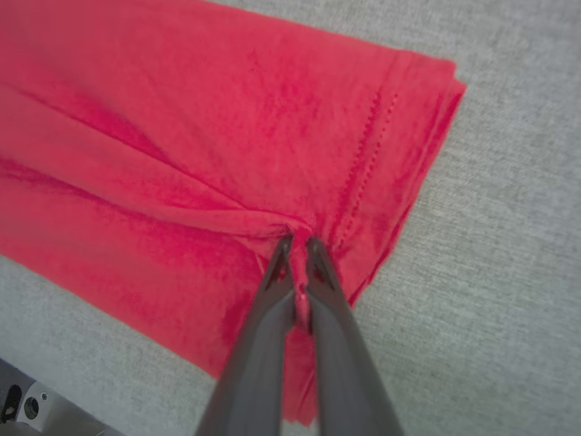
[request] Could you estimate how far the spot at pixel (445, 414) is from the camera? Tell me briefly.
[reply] Looking through the camera, the spot at pixel (445, 414) is about 10.1 centimetres away.
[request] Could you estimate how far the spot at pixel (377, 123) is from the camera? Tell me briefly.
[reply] Looking through the camera, the spot at pixel (377, 123) is about 9.4 centimetres away.
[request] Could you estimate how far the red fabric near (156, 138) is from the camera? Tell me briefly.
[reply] Looking through the camera, the red fabric near (156, 138) is about 11.1 centimetres away.
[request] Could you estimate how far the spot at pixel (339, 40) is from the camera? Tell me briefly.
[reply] Looking through the camera, the spot at pixel (339, 40) is about 10.0 centimetres away.
